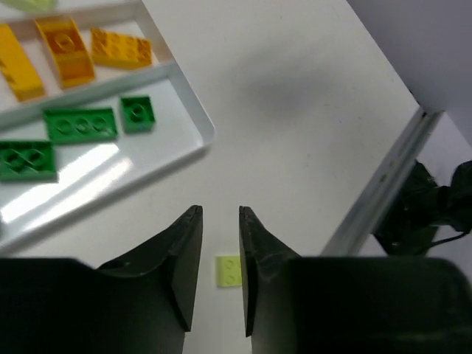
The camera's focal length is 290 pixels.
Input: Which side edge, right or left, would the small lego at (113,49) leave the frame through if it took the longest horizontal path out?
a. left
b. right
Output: b
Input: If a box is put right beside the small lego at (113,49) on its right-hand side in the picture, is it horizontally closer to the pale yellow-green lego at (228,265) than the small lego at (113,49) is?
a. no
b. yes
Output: b
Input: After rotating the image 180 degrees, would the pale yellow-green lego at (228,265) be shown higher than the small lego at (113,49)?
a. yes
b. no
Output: a
